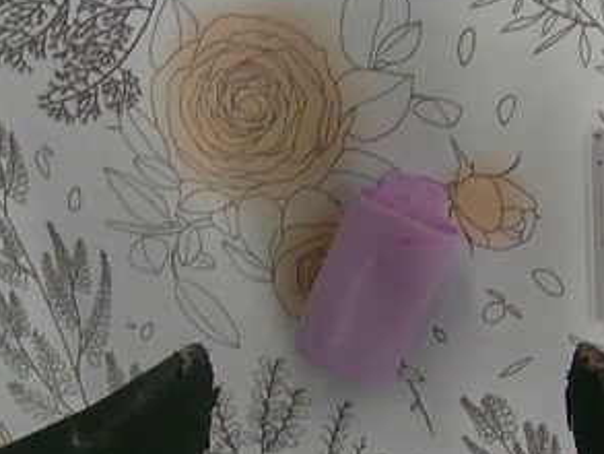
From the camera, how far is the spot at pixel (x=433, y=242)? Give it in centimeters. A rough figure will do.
I'd say 16 cm.
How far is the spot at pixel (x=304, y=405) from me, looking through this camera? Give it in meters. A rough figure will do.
It's about 0.19 m away.
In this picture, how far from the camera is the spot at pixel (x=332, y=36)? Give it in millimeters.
Depth: 171 mm.
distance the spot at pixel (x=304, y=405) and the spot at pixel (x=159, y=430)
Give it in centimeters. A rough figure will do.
I'd say 8 cm.
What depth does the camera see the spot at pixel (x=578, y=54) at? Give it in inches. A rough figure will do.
Maybe 6 in.
